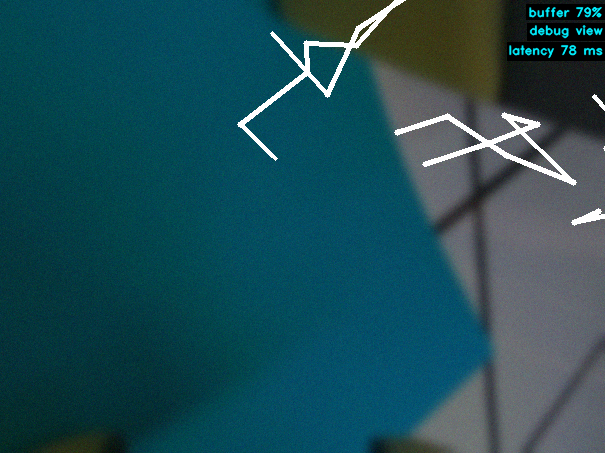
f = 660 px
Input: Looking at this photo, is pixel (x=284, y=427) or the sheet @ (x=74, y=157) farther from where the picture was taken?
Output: pixel (x=284, y=427)
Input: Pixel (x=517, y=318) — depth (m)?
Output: 0.204 meters
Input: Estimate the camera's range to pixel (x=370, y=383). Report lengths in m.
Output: 0.146 meters
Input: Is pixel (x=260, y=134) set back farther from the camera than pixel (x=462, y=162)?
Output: no
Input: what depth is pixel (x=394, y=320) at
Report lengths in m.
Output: 0.149 meters
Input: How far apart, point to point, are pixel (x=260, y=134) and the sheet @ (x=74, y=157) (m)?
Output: 0.035 meters
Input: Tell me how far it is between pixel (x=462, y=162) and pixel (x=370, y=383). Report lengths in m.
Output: 0.058 meters
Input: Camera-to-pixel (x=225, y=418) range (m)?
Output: 0.112 meters
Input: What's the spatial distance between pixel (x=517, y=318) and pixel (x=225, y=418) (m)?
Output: 0.120 meters
